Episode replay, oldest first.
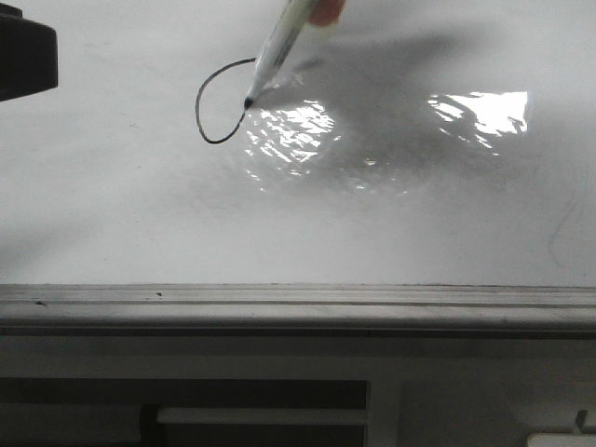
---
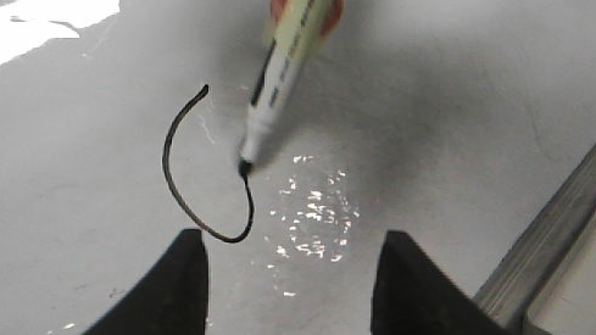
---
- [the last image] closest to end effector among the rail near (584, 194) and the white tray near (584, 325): The rail.
